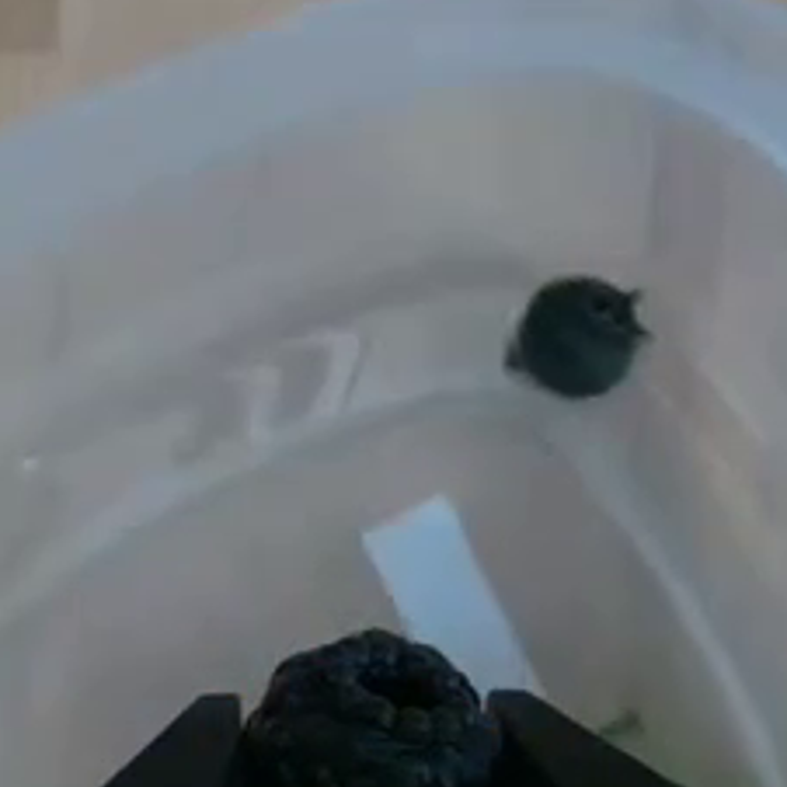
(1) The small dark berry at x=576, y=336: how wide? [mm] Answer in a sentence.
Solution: Edge to edge, the small dark berry at x=576, y=336 spans 15 mm.
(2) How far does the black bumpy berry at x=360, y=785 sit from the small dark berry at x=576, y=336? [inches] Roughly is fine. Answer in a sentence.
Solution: The 3D distance between the small dark berry at x=576, y=336 and the black bumpy berry at x=360, y=785 comes to 3 in.
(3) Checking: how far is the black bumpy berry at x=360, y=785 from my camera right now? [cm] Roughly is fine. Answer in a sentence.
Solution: Relative to the camera, the black bumpy berry at x=360, y=785 sits at a depth of 9 cm.
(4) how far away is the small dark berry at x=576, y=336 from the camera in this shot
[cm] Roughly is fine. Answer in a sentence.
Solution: The small dark berry at x=576, y=336 is at a depth of 14 cm.
